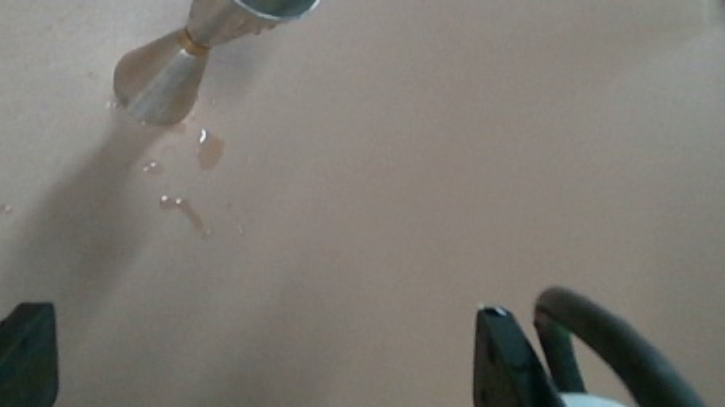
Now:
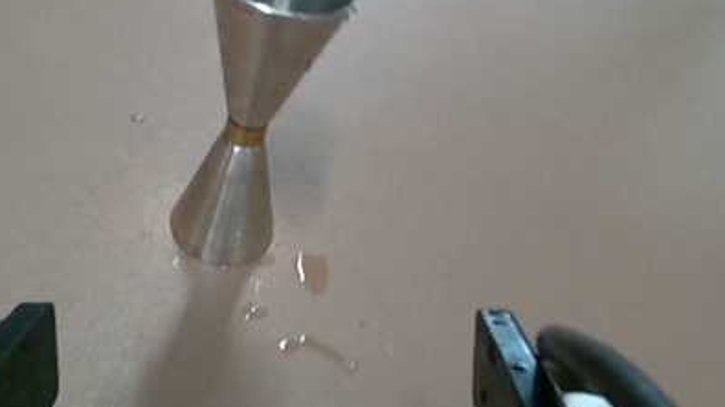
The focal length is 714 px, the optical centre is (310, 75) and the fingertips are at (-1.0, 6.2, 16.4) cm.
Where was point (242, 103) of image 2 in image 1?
[197, 28]
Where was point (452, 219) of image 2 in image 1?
[339, 143]
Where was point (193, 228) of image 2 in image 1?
[130, 85]
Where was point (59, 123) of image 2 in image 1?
out of view
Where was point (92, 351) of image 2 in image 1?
[22, 155]
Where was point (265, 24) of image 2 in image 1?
[225, 2]
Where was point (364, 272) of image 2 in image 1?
[248, 163]
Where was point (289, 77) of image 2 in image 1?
[236, 33]
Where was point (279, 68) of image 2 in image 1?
[230, 27]
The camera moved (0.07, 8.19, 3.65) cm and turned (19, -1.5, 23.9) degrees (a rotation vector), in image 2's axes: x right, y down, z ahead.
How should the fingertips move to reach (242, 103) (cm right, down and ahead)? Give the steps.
Match in image 1: (197, 28)
Lens distortion: small
With the camera's turn undone = (197, 28) rotated by (-19, 1.5, -23.9) degrees = (252, 311)
Shift in y = 311 - 103 = 208 px
Pixels from centre = 311 - 75 = 236 px
Depth = (focal length * move down - pixels from centre * move ahead) / shift = (714 * 8.19 - 236 * 3.65) / 208 = (5847.66 - 861.4) / 208 = 4986.26 / 208 = 24.0 cm
Right of the camera = (x - centre x) * depth / focal length = (242 - 310) * 24.0 / 714 = -2.3 cm
Down from the camera = (y - centre y) * depth / focal length = (103 - 75) * 24.0 / 714 = 0.9 cm
Offset = (right, down, depth) - fingertips = (-2.3, 0.9, 24.0) - (-1.0, 6.2, 16.4) = (-1.3, -5.3, 7.6) cm
Would closing now pinch that exact spot? no
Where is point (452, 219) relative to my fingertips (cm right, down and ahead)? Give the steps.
Match in image 1: (339, 143)
Lens distortion: small
With the camera's turn undone = (339, 143) rotated by (-19, 1.5, -23.9) degrees = (440, 368)
Shift in y = 368 - 219 = 149 px
Pixels from centre = 368 - 75 = 293 px
Depth = (focal length * move down - pixels from centre * move ahead) / shift = (714 * 8.19 - 293 * 3.65) / 149 = (5847.66 - 1069.45) / 149 = 4778.21 / 149 = 32.1 cm
Right of the camera = (x - centre x) * depth / focal length = (452 - 310) * 32.1 / 714 = 6.4 cm
Down from the camera = (y - centre y) * depth / focal length = (219 - 75) * 32.1 / 714 = 6.5 cm
Offset = (right, down, depth) - fingertips = (6.4, 6.5, 32.1) - (-1.0, 6.2, 16.4) = (7.4, 0.3, 15.7) cm
Would closing now pinch that exact spot? no
